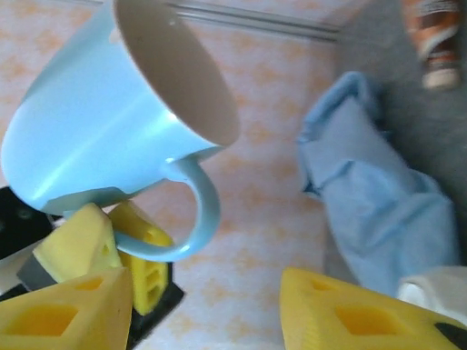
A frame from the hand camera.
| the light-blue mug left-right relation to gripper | Left |
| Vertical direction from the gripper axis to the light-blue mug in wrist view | Up |
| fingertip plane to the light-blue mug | 6 centimetres |
